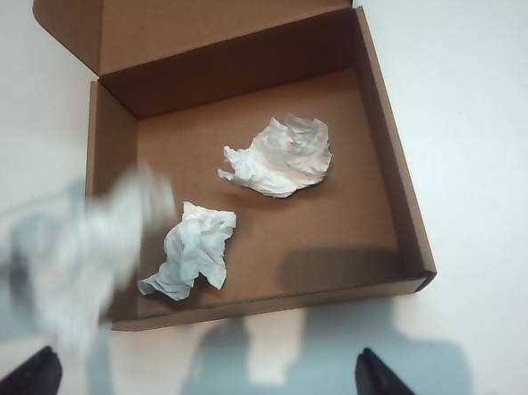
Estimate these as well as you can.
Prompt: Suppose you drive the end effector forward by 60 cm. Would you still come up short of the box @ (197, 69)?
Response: No.

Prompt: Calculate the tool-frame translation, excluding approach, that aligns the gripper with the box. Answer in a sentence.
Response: Pointing the fingers straight at the box calls for a shift of 3.4 cm left and 0.8 cm up.

